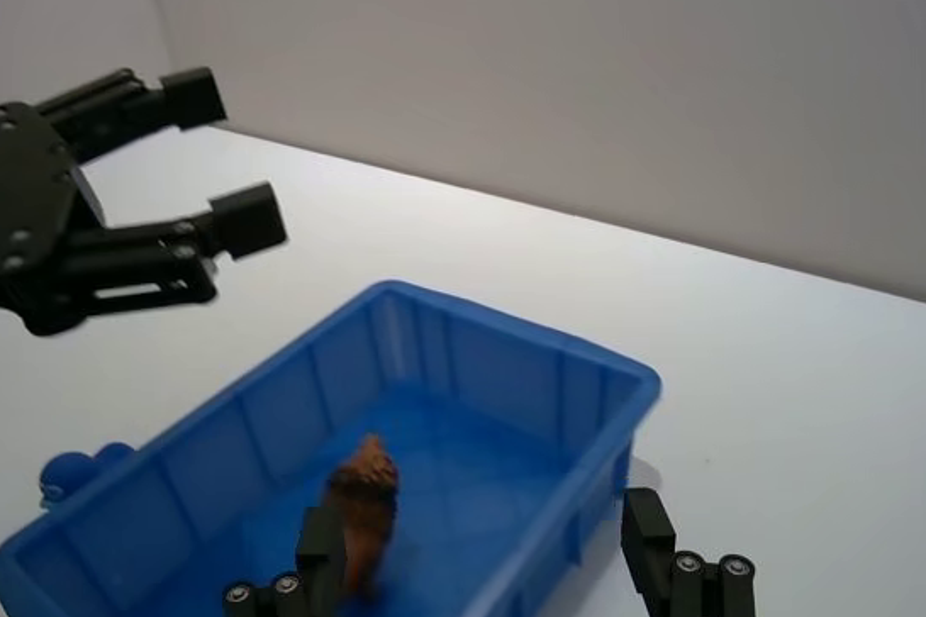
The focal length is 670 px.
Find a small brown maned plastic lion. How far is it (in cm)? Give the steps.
Pixel: (368, 505)
Edge pixels: (353, 595), (364, 439)
Size in the image = sqrt((364 - 353)^2 + (595 - 439)^2) = 156 px
Physical size: about 7.3 cm
Distance from the camera = focal length * physical size / size in the image = 670 * 7.3 / 156 = 31.4 cm
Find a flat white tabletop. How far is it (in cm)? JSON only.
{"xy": [806, 397], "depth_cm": 39.6}
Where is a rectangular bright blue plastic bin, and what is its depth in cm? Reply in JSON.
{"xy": [509, 343], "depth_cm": 35.7}
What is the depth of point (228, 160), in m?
0.765
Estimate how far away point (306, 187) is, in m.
0.691
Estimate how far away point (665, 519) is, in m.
0.162
